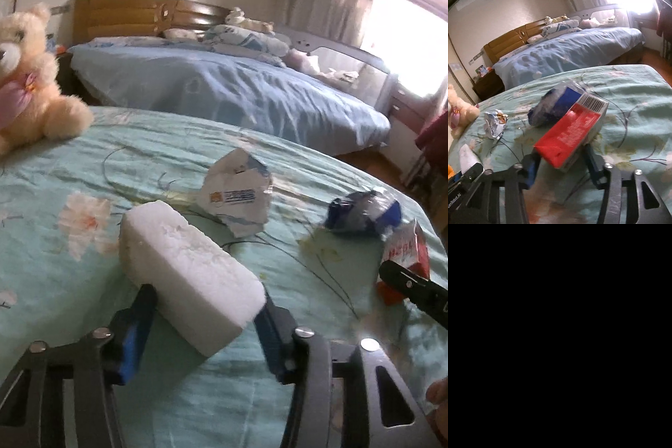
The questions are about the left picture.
In the real scene, the blue sheet near (x=225, y=87) and point (x=106, y=253) are separated by 380 mm, point to point.
The Euclidean distance from the white foam block near (x=188, y=270) to the crumpled white wrapper near (x=239, y=195) measures 90 mm.
Along the depth axis, the blue sheet near (x=225, y=87) lies beyond the crumpled white wrapper near (x=239, y=195) by 216 mm.
The Euclidean distance from the green floral bedspread near (x=50, y=184) to point (x=286, y=176) measures 254 mm.
The estimated depth of the green floral bedspread near (x=50, y=184) from the camera is 174 mm.
The real-world distance between point (x=371, y=203) and point (x=304, y=346) is approximately 185 mm.
The distance from the camera to point (x=225, y=47) is 1278 mm.
Comparing how far point (x=31, y=104) and the white foam block near (x=188, y=270) are from the camera, the farther is point (x=31, y=104).
